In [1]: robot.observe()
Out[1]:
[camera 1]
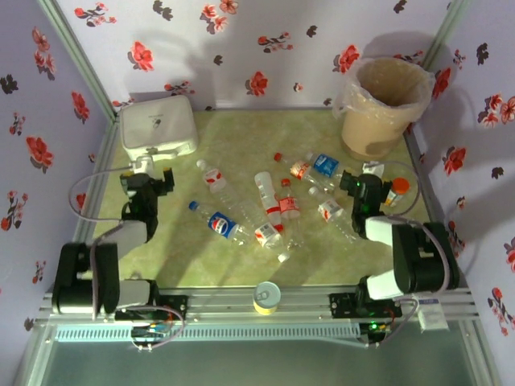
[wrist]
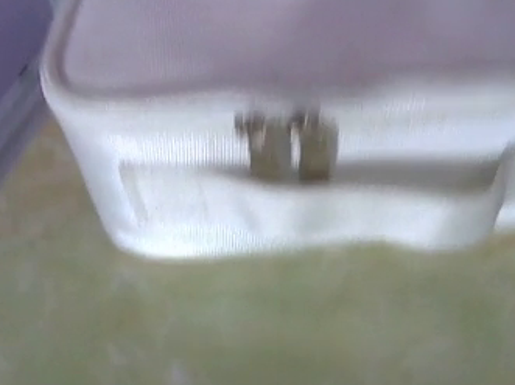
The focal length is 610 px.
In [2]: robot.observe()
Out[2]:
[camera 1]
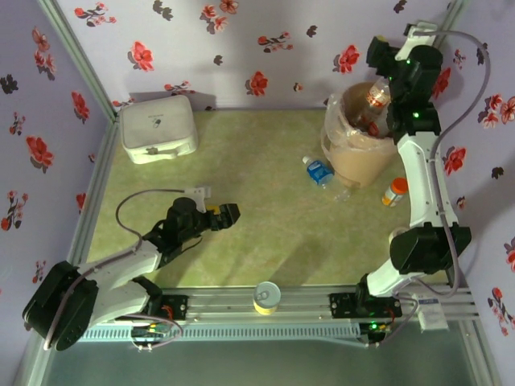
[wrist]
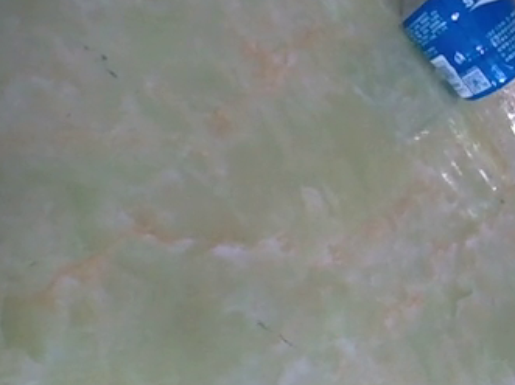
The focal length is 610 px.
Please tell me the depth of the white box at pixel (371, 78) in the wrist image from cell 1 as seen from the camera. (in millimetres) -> 210mm
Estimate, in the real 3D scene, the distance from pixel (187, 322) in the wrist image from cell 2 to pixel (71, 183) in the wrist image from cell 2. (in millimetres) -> 62mm
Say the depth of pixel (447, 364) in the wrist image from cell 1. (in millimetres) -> 229mm
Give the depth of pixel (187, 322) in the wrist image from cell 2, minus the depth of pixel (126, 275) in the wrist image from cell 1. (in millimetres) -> -60mm
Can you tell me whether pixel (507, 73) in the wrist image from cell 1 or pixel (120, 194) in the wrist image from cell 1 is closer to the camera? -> pixel (507, 73) in the wrist image from cell 1
